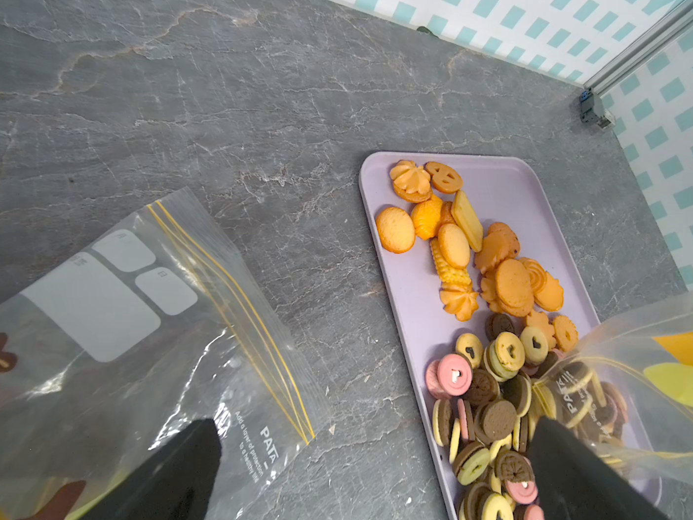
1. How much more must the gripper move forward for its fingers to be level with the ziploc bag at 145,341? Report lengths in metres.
The ziploc bag at 145,341: 0.056 metres.
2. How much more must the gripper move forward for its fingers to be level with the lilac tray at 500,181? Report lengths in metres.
The lilac tray at 500,181: 0.350 metres.
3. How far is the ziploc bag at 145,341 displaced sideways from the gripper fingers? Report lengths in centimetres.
10.4 centimetres to the left, approximately.
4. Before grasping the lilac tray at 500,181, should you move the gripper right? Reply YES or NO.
YES
